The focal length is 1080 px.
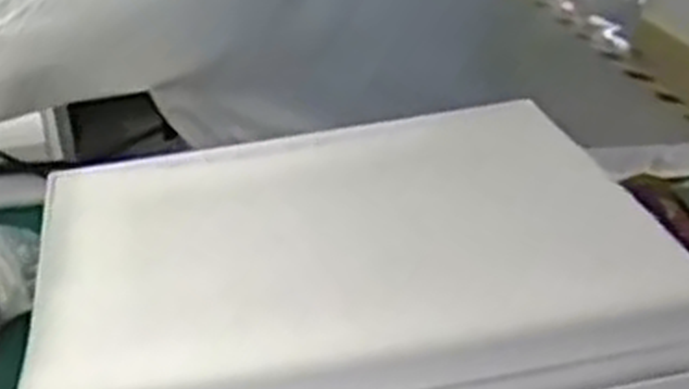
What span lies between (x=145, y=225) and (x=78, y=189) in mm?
53

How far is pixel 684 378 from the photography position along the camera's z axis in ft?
1.548

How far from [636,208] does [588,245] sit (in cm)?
3.6

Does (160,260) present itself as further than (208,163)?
No

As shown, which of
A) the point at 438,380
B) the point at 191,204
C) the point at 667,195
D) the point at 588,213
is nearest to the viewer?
the point at 438,380

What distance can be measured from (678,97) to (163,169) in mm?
1814

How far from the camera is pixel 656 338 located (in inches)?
18.51

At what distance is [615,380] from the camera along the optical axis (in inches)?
18.86

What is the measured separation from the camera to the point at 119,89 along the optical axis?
86.4 centimetres

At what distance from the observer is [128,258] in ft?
1.902

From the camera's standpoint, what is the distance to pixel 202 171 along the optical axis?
25.92 inches

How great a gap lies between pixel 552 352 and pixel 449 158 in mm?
188

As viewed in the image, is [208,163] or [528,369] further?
[208,163]

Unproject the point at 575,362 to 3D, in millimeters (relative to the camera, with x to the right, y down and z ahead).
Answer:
(102, 74, 476)

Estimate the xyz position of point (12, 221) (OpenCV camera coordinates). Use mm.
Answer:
(-234, 19, 762)

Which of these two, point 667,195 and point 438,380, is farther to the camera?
point 667,195

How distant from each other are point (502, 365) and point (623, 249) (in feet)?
0.273

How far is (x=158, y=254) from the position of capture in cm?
58.6

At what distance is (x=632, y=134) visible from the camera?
248.5 centimetres

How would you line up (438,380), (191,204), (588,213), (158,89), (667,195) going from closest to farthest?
(438,380) → (588,213) → (191,204) → (667,195) → (158,89)

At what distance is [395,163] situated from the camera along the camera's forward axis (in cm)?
64.3

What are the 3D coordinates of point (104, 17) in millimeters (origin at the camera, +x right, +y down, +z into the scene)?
(-181, -133, 822)

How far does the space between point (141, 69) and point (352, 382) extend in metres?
0.473
